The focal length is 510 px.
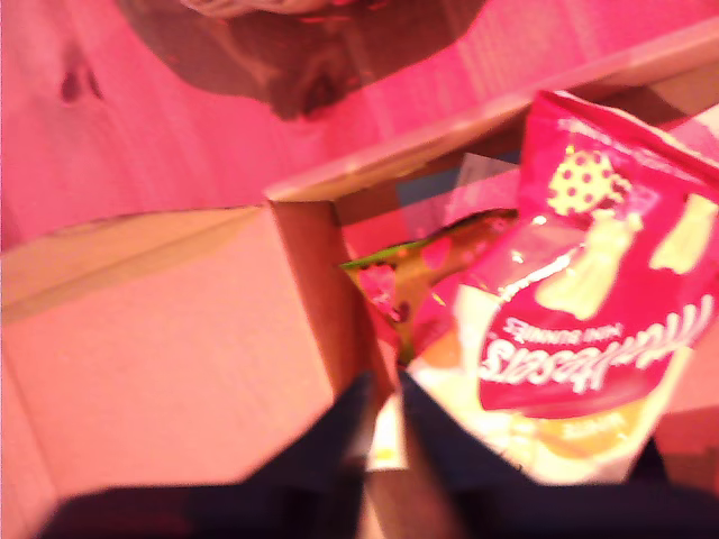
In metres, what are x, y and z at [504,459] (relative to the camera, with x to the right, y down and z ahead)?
(0.023, 0.031, 0.087)

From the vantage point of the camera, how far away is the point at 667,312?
0.593ft

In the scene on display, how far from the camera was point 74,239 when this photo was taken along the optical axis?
0.176 metres

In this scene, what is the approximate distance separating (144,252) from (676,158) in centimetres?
19.9

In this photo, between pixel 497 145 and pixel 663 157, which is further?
pixel 497 145

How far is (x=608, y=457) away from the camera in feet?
0.695

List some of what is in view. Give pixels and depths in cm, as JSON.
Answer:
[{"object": "red bag", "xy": [595, 293], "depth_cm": 16.8}, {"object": "green printed bag", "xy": [449, 253], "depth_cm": 20.8}]

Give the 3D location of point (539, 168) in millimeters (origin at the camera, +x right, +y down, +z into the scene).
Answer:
(54, -33, 159)

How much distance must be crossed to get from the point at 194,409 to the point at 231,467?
0.101 feet

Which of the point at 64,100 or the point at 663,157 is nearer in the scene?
the point at 663,157

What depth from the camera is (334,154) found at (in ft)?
0.817

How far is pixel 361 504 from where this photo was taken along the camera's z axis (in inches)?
4.29

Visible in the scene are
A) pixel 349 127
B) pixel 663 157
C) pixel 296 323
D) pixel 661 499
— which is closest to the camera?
pixel 661 499

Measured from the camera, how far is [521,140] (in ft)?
0.740

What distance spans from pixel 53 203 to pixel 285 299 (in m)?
0.193

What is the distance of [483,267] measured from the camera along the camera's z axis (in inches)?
6.79

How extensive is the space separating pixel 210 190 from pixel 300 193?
0.094 meters

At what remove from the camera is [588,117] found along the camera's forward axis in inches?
6.17
